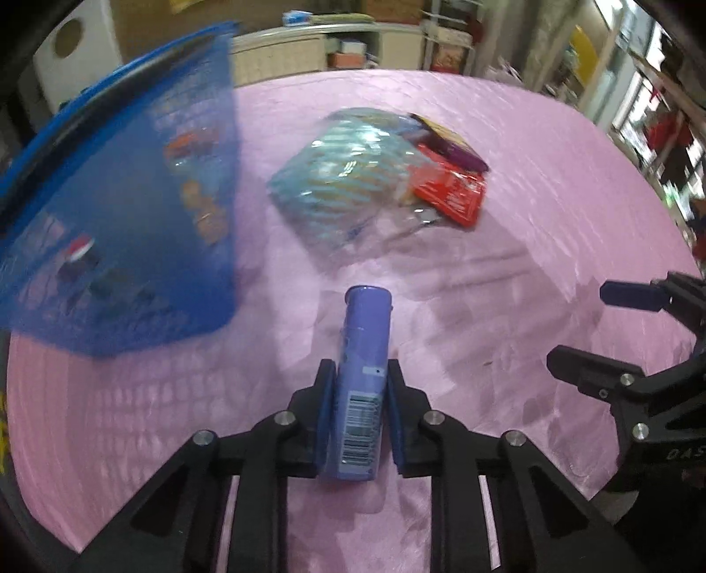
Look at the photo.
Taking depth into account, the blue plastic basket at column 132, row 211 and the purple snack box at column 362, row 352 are 0.094 m apart.
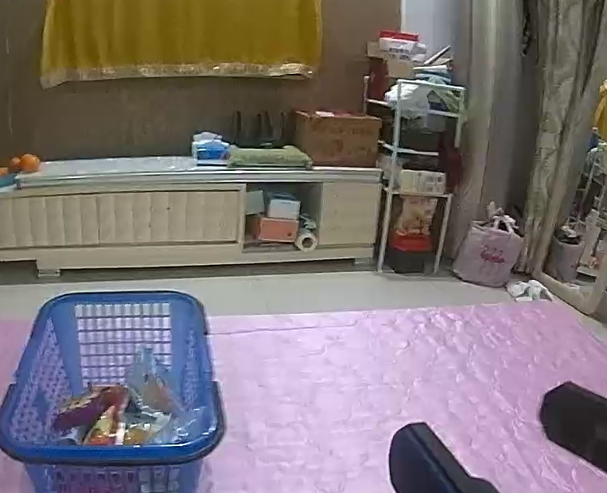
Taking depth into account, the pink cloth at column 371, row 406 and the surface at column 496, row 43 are 1.833 m apart.
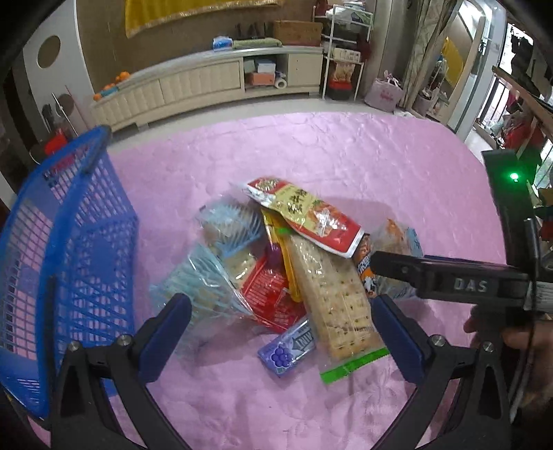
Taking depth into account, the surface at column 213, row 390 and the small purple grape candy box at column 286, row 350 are 0.073 m apart.
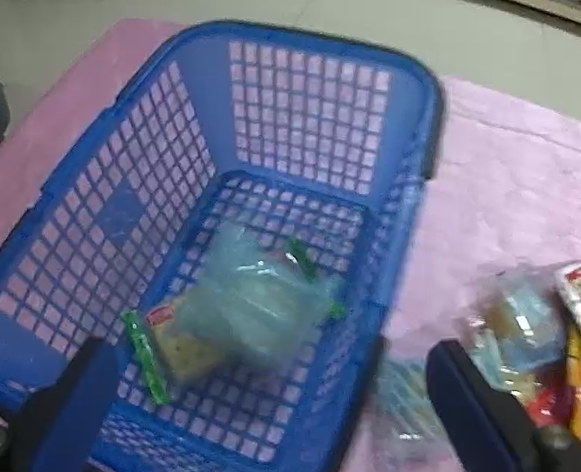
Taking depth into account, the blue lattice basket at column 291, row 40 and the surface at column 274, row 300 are 0.160 m apart.
